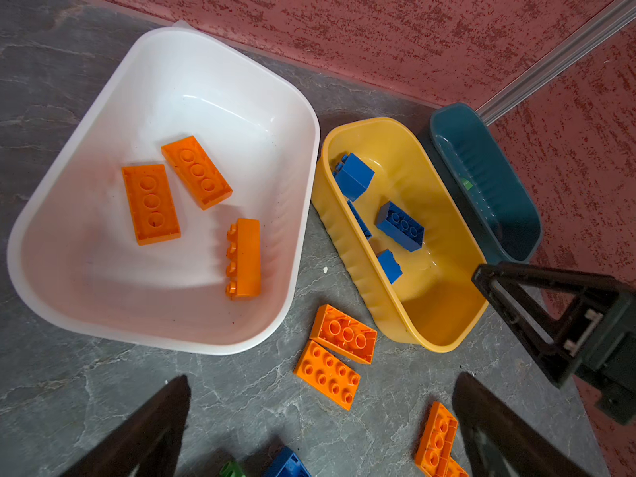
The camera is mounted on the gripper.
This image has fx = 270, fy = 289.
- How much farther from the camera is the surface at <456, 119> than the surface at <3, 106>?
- ~23.9 cm
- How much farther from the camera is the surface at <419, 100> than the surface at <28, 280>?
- ~36.8 cm
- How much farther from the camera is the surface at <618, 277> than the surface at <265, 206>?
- ~17.2 cm
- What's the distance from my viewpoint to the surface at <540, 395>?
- ~40.3 cm
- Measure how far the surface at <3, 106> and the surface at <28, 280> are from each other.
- ~17.0 cm
